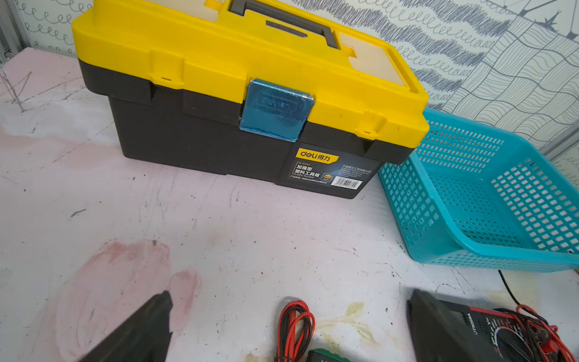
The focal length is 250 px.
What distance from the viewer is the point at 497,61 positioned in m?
0.484

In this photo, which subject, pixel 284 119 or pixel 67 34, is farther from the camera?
pixel 67 34

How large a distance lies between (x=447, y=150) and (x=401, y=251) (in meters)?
0.243

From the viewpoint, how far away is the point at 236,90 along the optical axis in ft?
0.760

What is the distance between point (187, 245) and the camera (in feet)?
0.918

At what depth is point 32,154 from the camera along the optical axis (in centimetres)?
28.7

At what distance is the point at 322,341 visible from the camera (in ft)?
0.868

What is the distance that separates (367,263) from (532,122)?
2.039ft

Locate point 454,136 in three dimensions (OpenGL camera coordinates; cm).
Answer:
(31.1, 7.9, -46.5)

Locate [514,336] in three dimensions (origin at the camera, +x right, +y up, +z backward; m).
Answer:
(0.257, -0.166, -0.294)

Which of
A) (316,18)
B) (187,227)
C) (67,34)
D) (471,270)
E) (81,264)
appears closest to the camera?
(81,264)

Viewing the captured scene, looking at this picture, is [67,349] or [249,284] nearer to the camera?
[67,349]

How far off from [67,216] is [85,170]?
58 millimetres

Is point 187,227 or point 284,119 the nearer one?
point 284,119

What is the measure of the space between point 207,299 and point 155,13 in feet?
0.802

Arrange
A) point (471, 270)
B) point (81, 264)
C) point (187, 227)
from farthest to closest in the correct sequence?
1. point (471, 270)
2. point (187, 227)
3. point (81, 264)

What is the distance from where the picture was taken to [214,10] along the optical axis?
0.238 metres

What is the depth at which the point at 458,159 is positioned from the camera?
502mm

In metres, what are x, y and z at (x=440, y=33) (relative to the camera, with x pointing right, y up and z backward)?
(0.273, 0.251, -0.438)

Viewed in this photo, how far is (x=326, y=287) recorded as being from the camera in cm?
30.0

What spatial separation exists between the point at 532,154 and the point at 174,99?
61.8 centimetres

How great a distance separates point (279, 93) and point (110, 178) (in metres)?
0.225

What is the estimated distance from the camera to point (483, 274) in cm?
38.7
